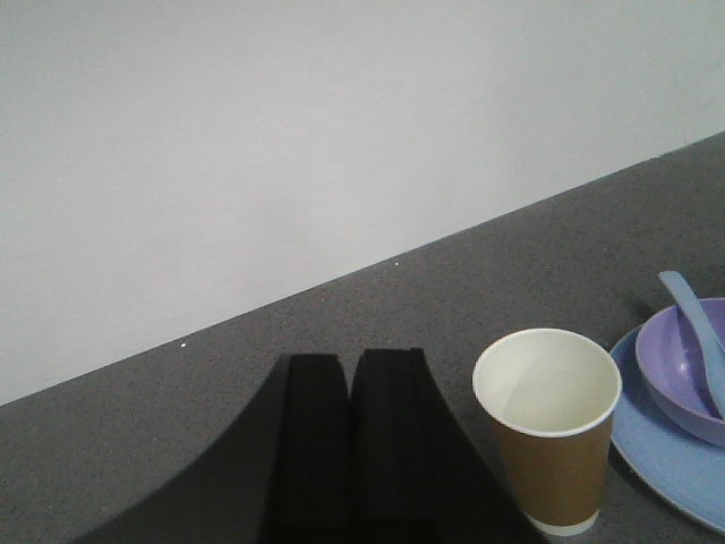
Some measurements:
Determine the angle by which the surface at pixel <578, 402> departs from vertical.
Approximately 28°

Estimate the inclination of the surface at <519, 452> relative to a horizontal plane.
Approximately 82°

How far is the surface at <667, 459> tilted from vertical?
Approximately 75°

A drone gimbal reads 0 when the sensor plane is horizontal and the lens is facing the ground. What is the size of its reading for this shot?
Approximately 56°

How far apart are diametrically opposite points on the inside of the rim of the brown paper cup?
Approximately 8 cm

